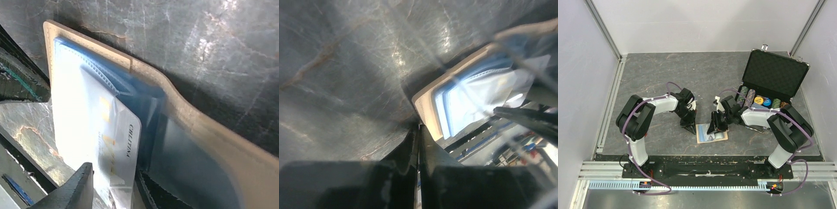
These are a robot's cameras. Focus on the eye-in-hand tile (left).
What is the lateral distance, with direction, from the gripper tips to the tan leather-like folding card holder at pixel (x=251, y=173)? Right: 0.054 m.
